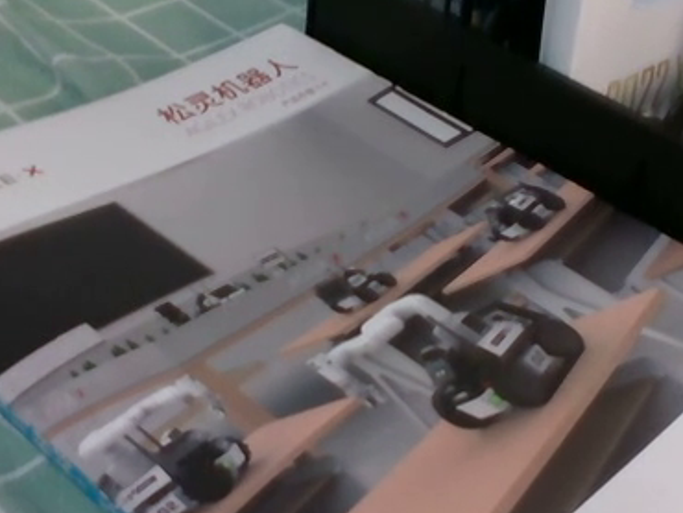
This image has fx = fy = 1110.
I need the actual distance from pixel (100,320) to pixel (95,205), not the on-screen one. Roughly is fine. -> 56 mm
I need the actual distance from pixel (403,174) to pixel (562,250), not the on-screen one. Roughly is fine. -> 64 mm
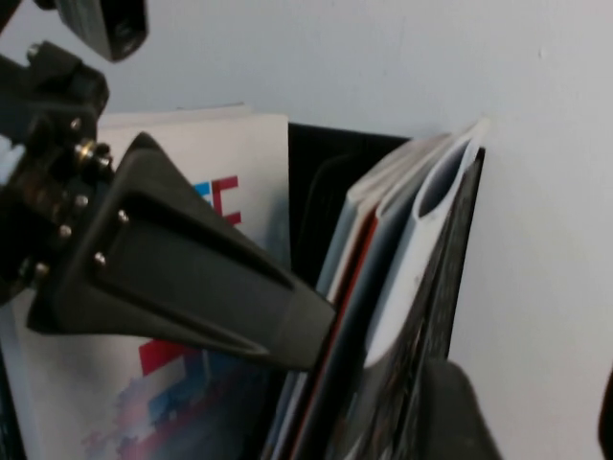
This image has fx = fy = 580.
I need the actual distance from pixel (423,400) to pixel (447,80), not the on-screen one. Roughly is fine. -> 320 mm
I need the actual distance from pixel (586,329) to pixel (598,309), not the on-screen one. Roughly is fine. -> 15 mm
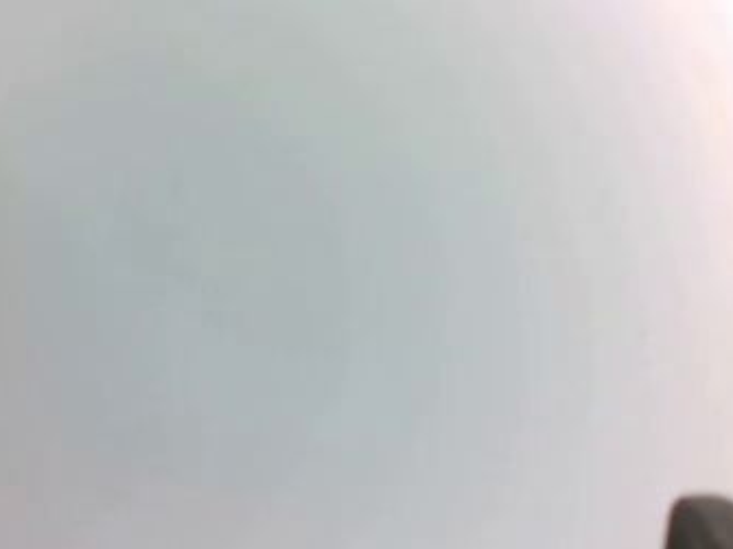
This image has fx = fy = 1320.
I need the actual distance from pixel (143,318) to pixel (408,482), not the on-screen one. Roughly is fine. -> 129 mm
I need the actual distance from pixel (578,239) to pixel (629,313), not the on-screen one. Roughly is fine. -> 38 mm
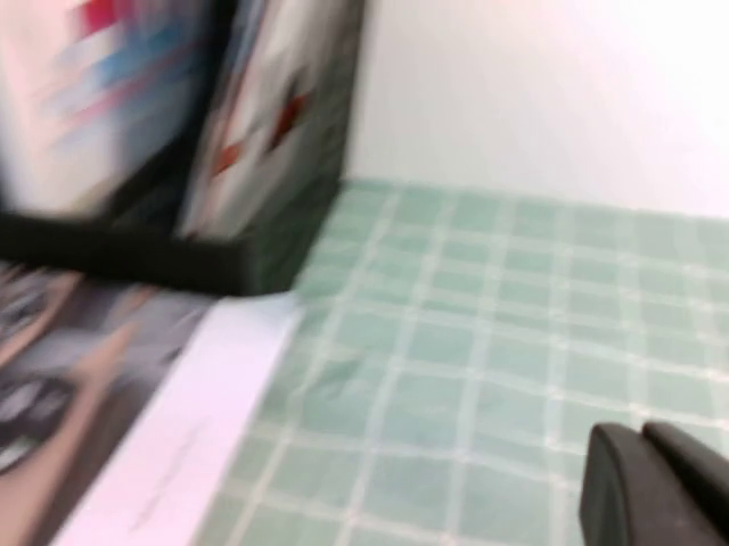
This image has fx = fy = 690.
I need the actual distance from pixel (663,251) to pixel (711,460), not the on-screen one. Roughly is fine. -> 423 mm
I need the actual distance from pixel (212,468) to pixel (408,156), not the on-screen one. Roughly is fine. -> 350 mm
